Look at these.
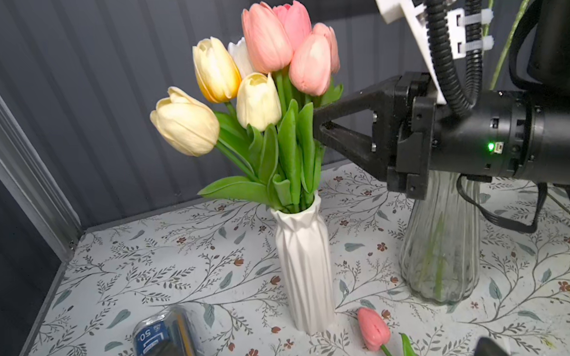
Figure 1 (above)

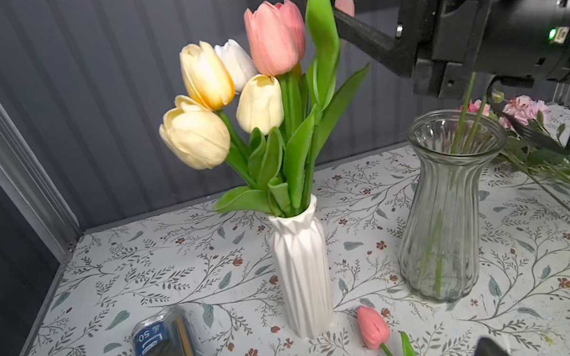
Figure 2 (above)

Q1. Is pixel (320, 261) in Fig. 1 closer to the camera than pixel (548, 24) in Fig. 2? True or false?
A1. False.

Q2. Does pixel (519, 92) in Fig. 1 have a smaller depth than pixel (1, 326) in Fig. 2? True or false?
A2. True.

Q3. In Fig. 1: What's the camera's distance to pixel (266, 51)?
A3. 23.0 centimeters.

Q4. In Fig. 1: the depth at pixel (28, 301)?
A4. 55.7 centimeters.

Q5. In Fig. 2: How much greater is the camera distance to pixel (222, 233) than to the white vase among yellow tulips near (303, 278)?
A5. 24.4 centimeters.

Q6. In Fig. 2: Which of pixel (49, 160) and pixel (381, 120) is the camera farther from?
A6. Pixel (381, 120).

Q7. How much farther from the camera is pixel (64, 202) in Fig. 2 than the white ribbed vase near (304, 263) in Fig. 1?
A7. 31.2 centimeters.

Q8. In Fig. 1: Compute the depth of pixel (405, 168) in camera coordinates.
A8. 19.9 centimeters.

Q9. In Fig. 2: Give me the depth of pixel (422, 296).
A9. 40.1 centimeters.

